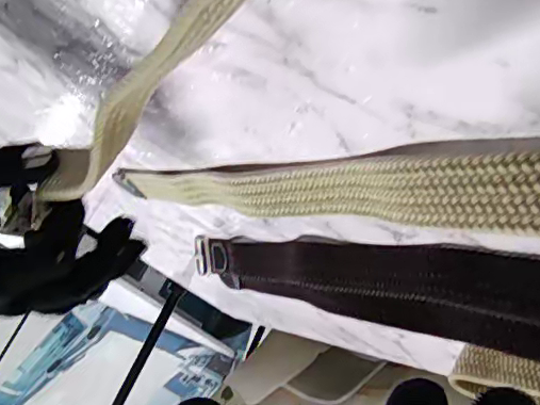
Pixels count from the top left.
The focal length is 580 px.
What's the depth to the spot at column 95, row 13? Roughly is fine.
12 inches

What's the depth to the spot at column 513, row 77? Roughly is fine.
7 inches

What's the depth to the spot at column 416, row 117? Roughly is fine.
9 inches

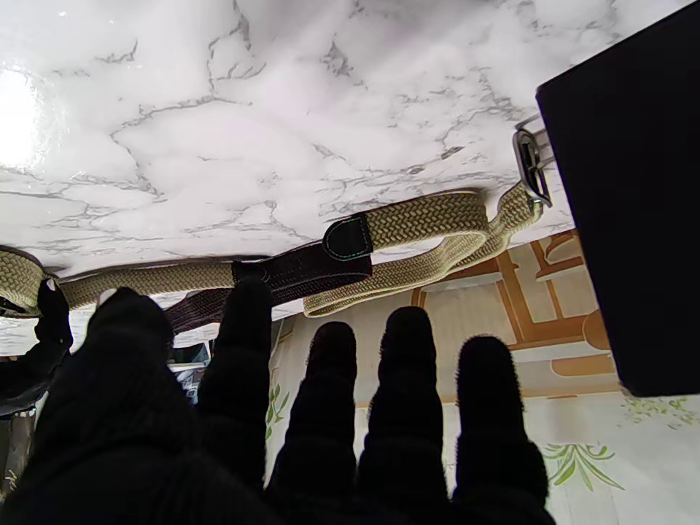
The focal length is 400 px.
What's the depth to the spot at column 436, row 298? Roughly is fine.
26 inches

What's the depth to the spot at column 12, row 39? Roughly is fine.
5 inches

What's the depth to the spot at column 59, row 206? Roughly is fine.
9 inches

